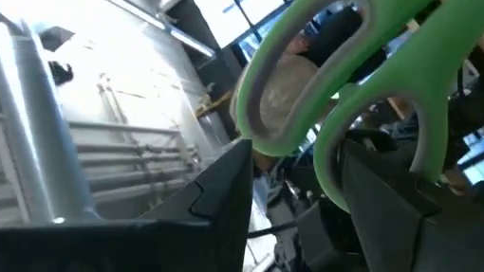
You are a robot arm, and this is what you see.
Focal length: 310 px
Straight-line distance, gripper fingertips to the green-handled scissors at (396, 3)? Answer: about 2.3 inches
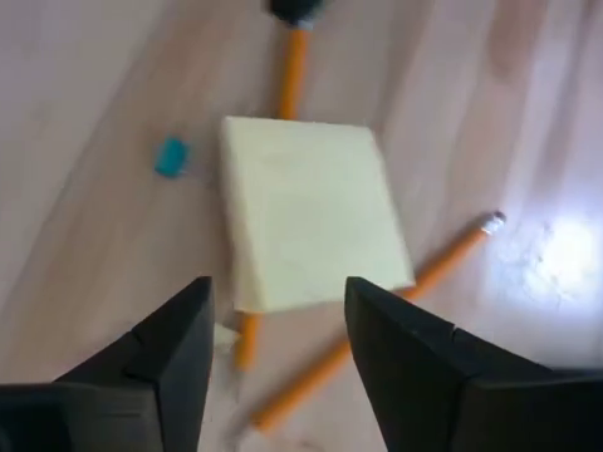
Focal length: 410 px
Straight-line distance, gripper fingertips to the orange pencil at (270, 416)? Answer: about 3.4 inches
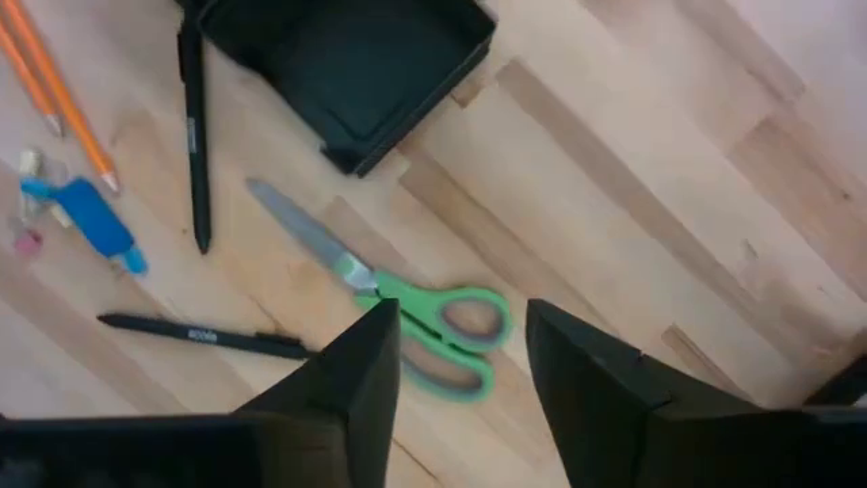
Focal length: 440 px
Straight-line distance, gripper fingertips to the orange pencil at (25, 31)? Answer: about 12.8 inches
